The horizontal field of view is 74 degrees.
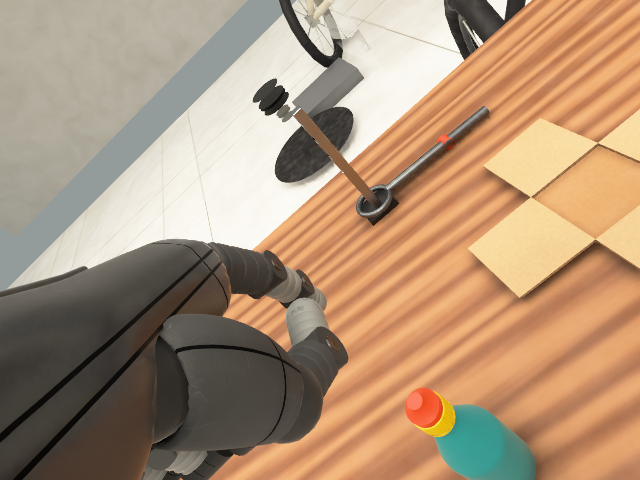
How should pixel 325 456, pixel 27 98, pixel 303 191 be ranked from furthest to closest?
pixel 27 98, pixel 303 191, pixel 325 456

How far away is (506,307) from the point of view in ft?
1.607

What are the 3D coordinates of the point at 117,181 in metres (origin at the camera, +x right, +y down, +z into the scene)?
(-2.487, -0.718, 5.233)

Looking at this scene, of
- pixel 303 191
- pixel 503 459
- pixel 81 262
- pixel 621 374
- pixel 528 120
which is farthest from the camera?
pixel 81 262

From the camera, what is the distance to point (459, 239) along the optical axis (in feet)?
1.918

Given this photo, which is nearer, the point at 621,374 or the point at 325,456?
the point at 621,374

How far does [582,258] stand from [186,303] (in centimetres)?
49.5

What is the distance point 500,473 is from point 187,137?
14.992ft

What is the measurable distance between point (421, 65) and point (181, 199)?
2169mm

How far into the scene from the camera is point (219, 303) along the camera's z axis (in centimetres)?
10.0

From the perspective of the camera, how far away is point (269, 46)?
4.489 m

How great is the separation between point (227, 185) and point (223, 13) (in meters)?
4.738

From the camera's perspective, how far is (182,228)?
3.201 metres

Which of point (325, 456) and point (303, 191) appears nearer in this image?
point (325, 456)

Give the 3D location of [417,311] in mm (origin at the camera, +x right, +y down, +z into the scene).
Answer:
(128, 94, 561)

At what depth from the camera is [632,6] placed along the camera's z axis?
2.067 feet

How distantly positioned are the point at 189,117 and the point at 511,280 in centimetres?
490.2

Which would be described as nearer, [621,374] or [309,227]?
[621,374]

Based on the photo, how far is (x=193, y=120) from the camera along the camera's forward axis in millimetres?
4681

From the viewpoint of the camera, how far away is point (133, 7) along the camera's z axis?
20.421ft

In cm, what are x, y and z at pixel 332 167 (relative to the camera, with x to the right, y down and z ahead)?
(7.0, -40.7, 239.2)

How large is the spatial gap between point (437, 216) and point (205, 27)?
7118mm

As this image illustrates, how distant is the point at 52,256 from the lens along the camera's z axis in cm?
511.9
